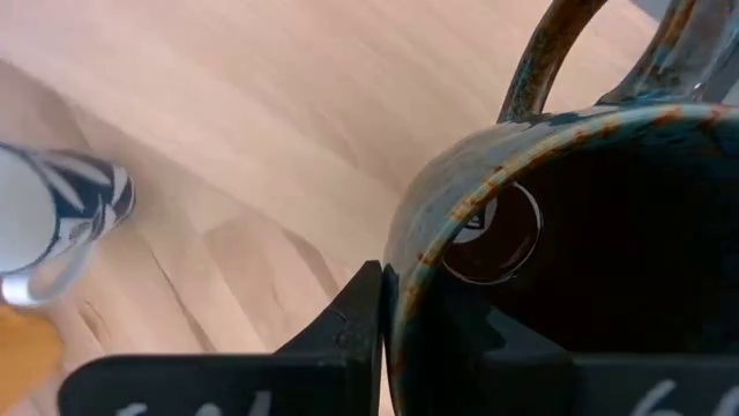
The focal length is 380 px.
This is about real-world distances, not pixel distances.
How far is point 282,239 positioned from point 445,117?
20.8 cm

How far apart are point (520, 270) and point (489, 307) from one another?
10.6 centimetres

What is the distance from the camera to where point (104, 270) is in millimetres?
348

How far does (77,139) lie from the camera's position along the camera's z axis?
1.086ft

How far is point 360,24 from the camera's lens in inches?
7.53

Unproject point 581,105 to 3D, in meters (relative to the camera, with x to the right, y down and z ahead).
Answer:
(0.119, -0.058, 0.205)

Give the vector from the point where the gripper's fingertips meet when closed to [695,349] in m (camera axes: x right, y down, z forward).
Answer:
(0.091, 0.024, 0.005)

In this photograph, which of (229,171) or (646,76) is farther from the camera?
(229,171)

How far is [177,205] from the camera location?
34.3 cm

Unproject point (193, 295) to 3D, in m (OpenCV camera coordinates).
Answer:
(-0.165, 0.081, 0.355)

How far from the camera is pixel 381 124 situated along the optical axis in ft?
0.654

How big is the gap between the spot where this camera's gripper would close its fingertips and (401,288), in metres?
0.032

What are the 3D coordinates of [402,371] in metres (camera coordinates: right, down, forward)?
(0.007, 0.033, 0.077)

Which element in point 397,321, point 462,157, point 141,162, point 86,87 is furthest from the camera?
point 141,162

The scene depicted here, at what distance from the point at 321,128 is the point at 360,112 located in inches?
0.88

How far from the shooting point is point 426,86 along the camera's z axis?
0.650ft

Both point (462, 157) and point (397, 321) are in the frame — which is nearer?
point (397, 321)

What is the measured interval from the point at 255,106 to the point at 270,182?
0.130ft

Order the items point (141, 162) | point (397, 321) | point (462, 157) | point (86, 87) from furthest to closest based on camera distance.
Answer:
point (141, 162)
point (86, 87)
point (462, 157)
point (397, 321)

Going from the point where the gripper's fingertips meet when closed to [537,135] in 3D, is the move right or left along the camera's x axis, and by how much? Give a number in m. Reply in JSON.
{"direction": "right", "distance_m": 0.024}

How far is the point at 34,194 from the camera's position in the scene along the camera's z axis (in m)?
0.228

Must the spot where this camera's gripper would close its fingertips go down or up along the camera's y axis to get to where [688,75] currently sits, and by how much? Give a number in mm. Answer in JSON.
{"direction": "up", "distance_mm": 47}

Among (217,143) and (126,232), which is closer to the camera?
(217,143)

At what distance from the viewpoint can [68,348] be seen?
1.168 feet

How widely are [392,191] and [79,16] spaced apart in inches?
7.09

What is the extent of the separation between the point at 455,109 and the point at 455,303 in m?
0.147

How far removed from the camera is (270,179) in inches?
7.91
